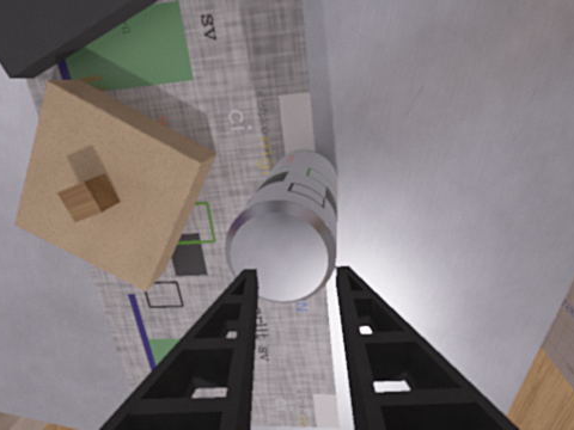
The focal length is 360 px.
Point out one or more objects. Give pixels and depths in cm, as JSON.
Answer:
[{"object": "can", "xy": [288, 229], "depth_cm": 15.8}, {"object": "block", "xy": [89, 197], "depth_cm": 25.1}, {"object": "box", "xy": [134, 169], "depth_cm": 26.5}]

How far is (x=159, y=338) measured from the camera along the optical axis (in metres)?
0.366

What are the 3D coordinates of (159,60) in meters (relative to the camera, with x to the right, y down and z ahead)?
(-0.095, -0.116, 0.271)

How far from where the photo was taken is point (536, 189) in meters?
0.267

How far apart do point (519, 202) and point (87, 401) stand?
19.06 inches

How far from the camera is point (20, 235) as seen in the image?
1.136 ft

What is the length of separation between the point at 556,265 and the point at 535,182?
0.247 feet

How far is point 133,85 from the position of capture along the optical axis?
0.280 metres

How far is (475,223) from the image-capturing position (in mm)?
282

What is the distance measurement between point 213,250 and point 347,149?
0.146 metres

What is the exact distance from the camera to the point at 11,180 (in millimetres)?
326

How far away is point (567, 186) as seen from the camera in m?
0.263

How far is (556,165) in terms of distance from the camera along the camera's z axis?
0.259 m

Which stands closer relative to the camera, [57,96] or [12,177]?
[57,96]

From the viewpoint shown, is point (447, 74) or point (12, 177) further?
point (12, 177)

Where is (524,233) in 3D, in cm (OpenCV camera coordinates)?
(18.7, 1.5, 28.0)

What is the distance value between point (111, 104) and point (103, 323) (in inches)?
8.83
